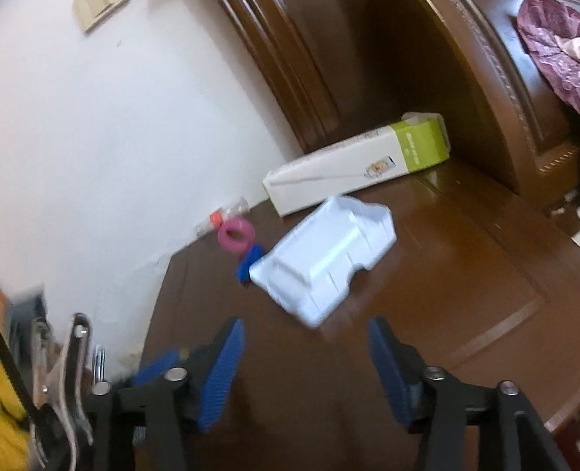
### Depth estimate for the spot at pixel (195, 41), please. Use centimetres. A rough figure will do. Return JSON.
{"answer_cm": 28}

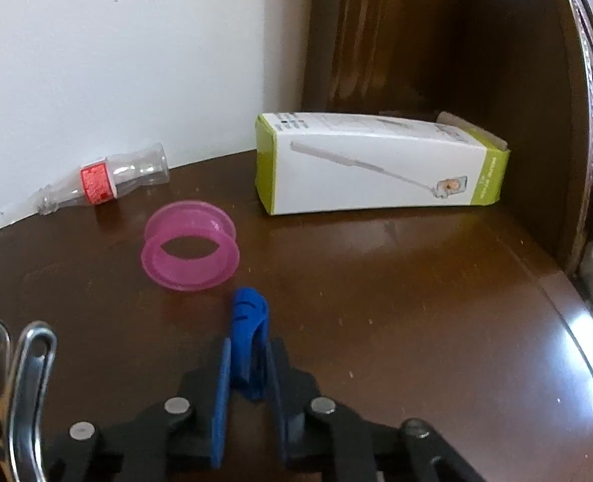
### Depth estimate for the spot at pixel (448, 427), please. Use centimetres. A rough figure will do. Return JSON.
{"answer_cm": 11}

